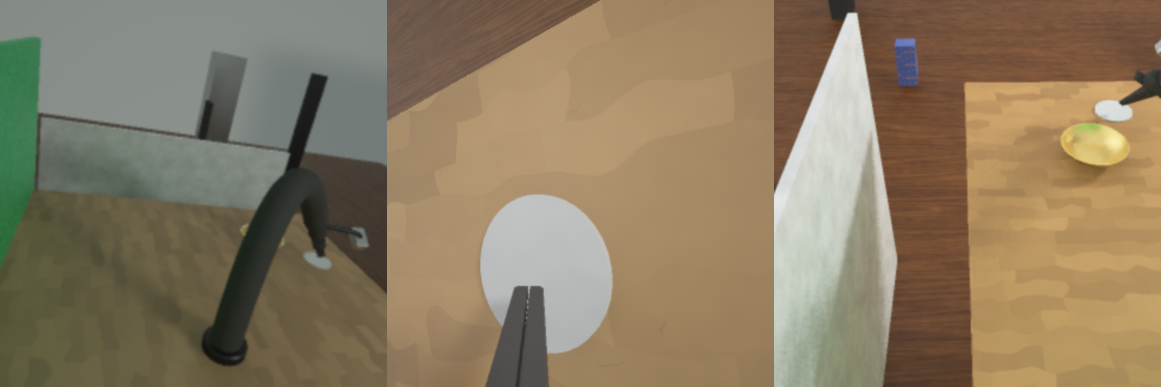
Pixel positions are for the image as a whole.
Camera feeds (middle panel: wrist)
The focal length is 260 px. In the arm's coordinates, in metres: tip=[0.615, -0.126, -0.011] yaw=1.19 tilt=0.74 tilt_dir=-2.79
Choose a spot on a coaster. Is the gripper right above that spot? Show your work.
Coaster: pixel (552, 261)
Where the gripper would land, going straight down: (552, 280)
Gap right in the picture ≈ -0.001 m
Gap up in the picture ≈ 0.009 m
Picture right, in the arm's axes = (cos(yaw), sin(yaw)) = (cos(1.19), sin(1.19)) = (0.372, 0.928)
Picture up, in the arm's axes = (-sin(yaw), cos(yaw)) = (-0.928, 0.372)
Move = gap right × picture right + gap up × picture up = -0.001 × (0.372, 0.928) + 0.009 × (-0.928, 0.372) = (-0.009, 0.002) m
New position = tip + move = (0.615, -0.126) + (-0.009, 0.002) = (0.606, -0.124) m
Length of the move = √((-0.009)² + 0.002²) = 0.009 m
Lined up (within 0.02 m)? 0.009 < 0.02, so yes
